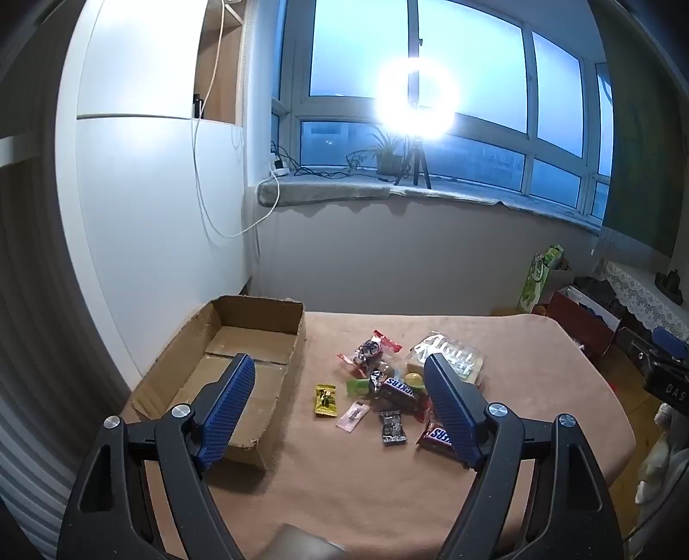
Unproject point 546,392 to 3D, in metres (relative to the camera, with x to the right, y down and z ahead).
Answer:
(0.337, 0.173, 0.309)

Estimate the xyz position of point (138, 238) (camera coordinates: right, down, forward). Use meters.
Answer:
(-0.318, -0.076, 0.328)

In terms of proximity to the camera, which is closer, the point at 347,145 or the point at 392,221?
the point at 392,221

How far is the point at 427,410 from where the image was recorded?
1.008 feet

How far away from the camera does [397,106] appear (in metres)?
0.773

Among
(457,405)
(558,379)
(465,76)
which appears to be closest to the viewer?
(457,405)

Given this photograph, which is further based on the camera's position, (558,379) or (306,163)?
(306,163)

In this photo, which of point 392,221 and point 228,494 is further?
point 392,221

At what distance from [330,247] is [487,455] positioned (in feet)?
2.776

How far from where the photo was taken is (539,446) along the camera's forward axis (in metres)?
0.056

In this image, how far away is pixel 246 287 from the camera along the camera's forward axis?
3.066 ft

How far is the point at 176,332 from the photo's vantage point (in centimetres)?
44.5

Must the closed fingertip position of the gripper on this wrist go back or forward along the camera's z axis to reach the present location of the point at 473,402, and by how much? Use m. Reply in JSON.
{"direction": "back", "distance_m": 0.051}

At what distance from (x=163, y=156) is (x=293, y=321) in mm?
382

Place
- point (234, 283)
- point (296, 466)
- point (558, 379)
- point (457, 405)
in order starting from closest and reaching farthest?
1. point (457, 405)
2. point (296, 466)
3. point (558, 379)
4. point (234, 283)

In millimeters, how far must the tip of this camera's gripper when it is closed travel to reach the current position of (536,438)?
98

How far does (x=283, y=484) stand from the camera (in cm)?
21.4

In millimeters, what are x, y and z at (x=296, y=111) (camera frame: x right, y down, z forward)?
(-251, -1008, 1275)

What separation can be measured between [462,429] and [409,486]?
21.8cm

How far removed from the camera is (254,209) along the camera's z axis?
0.809 metres

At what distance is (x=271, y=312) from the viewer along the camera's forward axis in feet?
1.408

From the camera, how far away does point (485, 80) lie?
114.2 centimetres

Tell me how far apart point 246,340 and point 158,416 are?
196 millimetres

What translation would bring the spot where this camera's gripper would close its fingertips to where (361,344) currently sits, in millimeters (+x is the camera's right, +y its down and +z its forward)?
(36, 60, 299)

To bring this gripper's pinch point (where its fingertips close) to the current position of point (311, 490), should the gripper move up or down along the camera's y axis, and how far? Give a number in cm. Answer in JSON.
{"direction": "down", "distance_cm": 17.3}

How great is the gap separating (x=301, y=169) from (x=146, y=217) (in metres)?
1.048

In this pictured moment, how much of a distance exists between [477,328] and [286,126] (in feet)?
4.657
